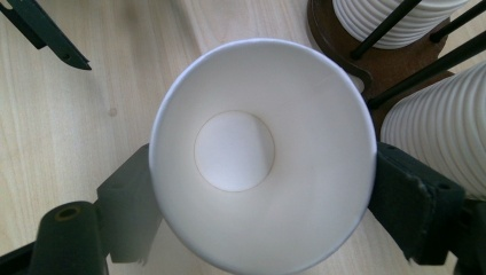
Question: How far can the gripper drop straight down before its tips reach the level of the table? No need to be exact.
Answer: 6 cm.

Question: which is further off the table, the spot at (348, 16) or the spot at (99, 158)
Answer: The spot at (348, 16).

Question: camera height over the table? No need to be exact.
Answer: 17 cm.

